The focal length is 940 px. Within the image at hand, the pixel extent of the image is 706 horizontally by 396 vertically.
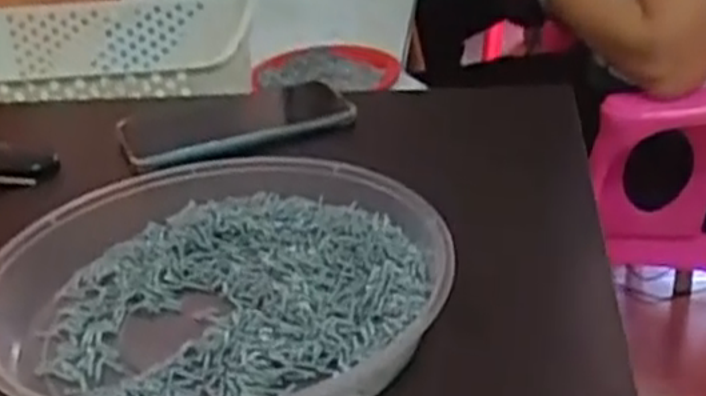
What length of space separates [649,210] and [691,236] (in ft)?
0.285

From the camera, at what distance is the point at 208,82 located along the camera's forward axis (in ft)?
2.746

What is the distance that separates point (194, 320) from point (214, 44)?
23.20 inches

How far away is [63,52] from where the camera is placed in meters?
1.046

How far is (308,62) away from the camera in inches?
44.34

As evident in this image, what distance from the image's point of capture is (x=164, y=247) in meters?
0.538

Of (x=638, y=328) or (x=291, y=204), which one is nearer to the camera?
(x=291, y=204)

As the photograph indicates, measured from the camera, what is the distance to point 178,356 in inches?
18.18

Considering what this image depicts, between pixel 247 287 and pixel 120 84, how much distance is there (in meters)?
0.389

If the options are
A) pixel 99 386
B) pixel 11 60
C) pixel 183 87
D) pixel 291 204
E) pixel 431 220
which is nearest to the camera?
pixel 99 386

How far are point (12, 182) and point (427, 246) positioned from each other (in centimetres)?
32.7

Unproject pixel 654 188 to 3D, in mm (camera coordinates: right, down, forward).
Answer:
(347, -11, 1071)

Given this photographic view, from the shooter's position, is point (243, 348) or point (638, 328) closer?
point (243, 348)

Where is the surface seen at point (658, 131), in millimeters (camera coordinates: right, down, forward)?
(325, -71, 990)

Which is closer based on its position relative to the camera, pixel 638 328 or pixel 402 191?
pixel 402 191

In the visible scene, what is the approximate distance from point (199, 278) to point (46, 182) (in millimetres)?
218

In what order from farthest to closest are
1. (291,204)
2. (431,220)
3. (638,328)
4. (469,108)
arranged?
1. (638,328)
2. (469,108)
3. (291,204)
4. (431,220)

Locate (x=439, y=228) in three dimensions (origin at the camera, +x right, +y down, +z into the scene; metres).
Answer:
(0.046, 0.016, 0.496)

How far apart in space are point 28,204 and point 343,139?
0.752 ft

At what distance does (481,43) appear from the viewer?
7.045 ft

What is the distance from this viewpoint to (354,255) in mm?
505

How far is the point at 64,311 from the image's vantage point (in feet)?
1.666

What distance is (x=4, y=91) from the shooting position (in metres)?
0.842
